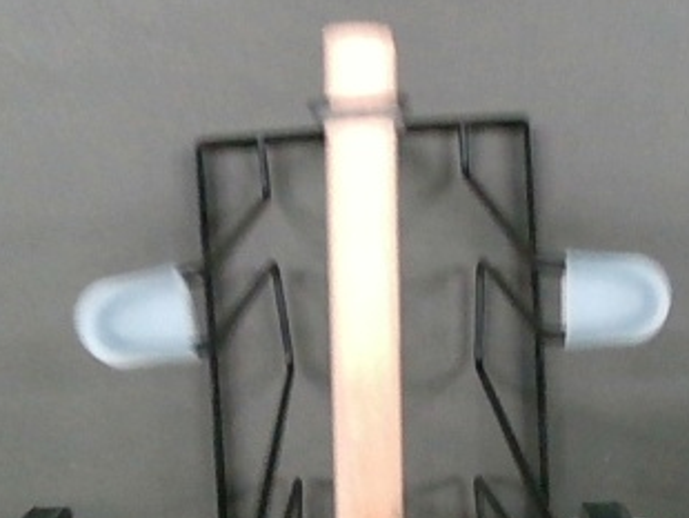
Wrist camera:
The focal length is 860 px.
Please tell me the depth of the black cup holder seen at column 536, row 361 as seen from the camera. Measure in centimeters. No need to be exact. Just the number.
35

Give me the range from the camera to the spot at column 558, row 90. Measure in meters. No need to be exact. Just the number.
0.34

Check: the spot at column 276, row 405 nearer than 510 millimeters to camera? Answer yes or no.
yes

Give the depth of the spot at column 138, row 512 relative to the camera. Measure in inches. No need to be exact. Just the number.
14

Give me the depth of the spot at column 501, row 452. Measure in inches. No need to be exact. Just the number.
14

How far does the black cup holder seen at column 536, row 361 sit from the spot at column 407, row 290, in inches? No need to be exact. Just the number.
2

